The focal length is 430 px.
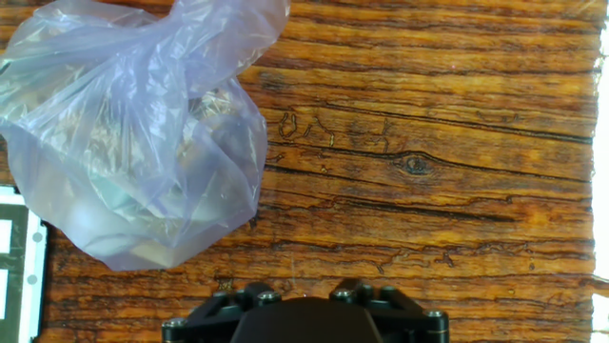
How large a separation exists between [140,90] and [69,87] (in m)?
0.08

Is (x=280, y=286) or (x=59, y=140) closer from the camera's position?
(x=59, y=140)

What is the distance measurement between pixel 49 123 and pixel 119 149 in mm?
68

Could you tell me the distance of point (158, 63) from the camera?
0.963ft

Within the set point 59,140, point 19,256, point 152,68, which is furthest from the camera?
point 19,256

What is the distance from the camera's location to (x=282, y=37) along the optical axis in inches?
17.84

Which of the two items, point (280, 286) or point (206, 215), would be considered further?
point (280, 286)

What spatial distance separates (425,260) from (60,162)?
34.6 cm

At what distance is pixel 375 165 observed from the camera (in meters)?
0.45

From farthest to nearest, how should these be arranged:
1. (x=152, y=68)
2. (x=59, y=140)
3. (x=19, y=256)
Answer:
(x=19, y=256)
(x=59, y=140)
(x=152, y=68)

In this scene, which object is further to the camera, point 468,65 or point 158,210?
point 468,65

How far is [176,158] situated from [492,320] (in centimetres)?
35.5

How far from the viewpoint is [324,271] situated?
448mm

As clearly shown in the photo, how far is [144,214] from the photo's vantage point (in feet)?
0.96

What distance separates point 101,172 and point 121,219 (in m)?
0.04

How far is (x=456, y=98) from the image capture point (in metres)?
0.45

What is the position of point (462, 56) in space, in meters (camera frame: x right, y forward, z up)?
(0.162, 0.452, 0.127)

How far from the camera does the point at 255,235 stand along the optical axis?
1.473 ft

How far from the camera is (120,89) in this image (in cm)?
32.4

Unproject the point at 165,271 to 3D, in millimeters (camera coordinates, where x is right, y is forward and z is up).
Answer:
(-149, 447, -97)

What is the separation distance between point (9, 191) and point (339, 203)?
13.47 inches

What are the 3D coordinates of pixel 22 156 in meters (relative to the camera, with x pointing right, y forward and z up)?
(-0.235, 0.353, 0.017)

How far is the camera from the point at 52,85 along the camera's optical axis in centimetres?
34.5
